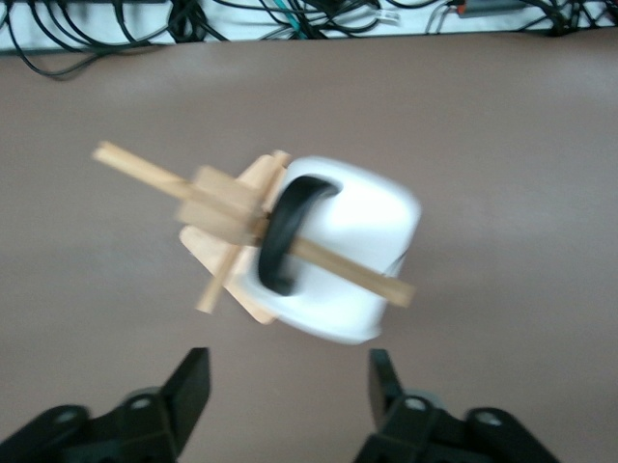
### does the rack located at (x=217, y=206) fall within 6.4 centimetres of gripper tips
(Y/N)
N

